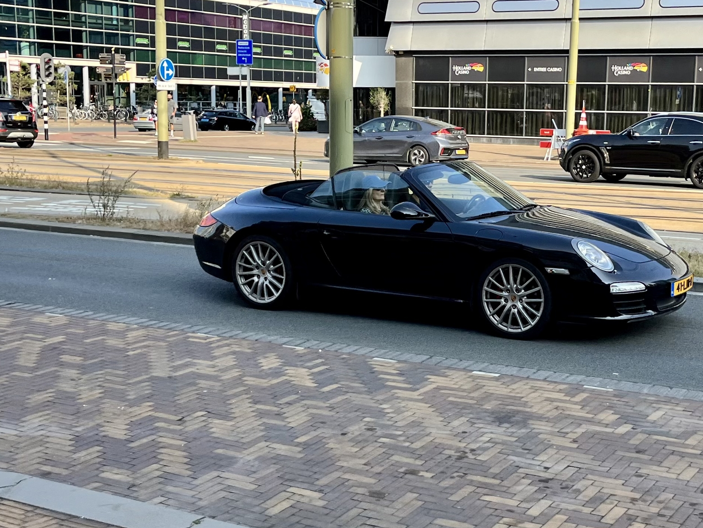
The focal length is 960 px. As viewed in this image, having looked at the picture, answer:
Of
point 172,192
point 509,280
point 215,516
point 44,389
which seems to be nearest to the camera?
point 215,516

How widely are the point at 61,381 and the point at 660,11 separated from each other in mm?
32846

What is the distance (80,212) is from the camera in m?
15.4

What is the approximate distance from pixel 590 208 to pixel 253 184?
24.4 ft

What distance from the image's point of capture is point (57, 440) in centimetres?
535

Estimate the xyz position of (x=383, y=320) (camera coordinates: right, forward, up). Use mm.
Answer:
(281, 8301, -488)

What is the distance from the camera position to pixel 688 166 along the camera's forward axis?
68.0 ft

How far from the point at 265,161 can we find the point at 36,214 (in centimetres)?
1353

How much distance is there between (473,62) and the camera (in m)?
39.5

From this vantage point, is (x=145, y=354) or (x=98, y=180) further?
(x=98, y=180)

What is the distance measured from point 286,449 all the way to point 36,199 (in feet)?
44.6

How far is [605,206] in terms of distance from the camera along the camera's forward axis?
648 inches

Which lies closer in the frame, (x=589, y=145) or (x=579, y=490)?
(x=579, y=490)

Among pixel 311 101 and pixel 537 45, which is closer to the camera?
pixel 537 45

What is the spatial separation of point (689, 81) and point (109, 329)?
31.2m

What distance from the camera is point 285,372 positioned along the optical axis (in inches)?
260

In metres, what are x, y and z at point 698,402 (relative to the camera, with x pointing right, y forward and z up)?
(2.14, 5.80, -0.86)

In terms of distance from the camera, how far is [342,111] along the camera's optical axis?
10925 mm

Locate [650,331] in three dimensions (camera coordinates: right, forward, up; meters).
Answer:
(2.45, 7.72, -0.55)

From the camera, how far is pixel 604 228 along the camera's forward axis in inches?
313

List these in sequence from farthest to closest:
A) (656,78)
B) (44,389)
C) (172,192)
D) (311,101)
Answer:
(311,101), (656,78), (172,192), (44,389)

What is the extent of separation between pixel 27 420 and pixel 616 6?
33.9 m

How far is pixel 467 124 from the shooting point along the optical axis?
132 feet
